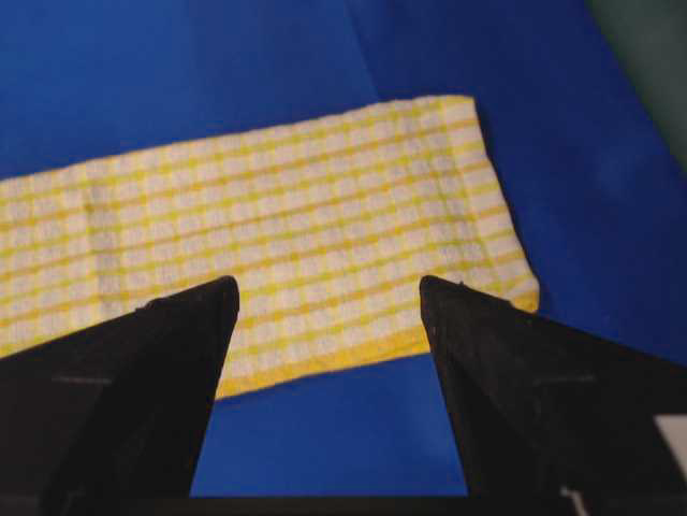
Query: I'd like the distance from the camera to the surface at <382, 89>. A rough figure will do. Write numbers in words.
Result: forty centimetres
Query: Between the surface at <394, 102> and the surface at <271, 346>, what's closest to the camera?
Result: the surface at <271, 346>
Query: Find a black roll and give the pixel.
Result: not in this picture
